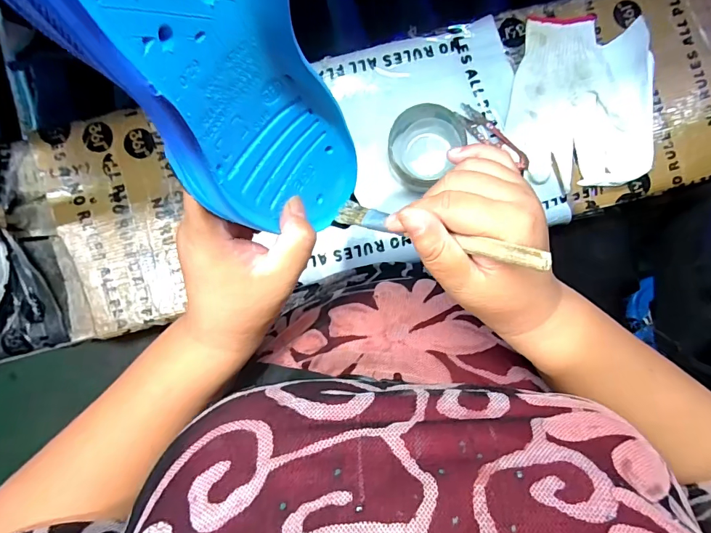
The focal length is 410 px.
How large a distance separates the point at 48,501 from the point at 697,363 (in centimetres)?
75.9

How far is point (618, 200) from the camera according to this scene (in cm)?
46.3

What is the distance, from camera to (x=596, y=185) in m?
0.46

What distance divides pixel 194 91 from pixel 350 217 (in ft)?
0.46

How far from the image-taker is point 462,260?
0.22 meters

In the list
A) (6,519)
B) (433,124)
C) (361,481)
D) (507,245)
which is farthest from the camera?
(433,124)

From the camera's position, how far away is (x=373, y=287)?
36.9 cm

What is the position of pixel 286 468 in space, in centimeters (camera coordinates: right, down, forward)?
(-3.0, 9.0, 18.8)

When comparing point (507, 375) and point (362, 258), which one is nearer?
point (507, 375)

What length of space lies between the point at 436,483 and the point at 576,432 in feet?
0.28

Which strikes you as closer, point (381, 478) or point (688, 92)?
point (381, 478)

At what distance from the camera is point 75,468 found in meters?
0.28

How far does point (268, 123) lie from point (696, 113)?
0.51 m

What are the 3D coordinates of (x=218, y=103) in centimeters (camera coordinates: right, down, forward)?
(-5.9, -7.2, 18.8)

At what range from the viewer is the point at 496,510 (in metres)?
0.17

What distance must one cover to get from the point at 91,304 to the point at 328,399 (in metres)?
0.41

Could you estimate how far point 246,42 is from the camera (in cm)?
18.0

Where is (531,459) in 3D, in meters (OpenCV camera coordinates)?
(0.083, 0.091, 0.185)

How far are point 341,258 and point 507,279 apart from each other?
0.900 feet

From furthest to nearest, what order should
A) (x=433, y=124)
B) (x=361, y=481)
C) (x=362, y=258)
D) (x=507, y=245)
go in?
(x=362, y=258) > (x=433, y=124) > (x=507, y=245) > (x=361, y=481)

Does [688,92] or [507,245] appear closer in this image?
[507,245]

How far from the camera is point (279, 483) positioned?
18.3 centimetres

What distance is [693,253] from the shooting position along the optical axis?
1.829 feet
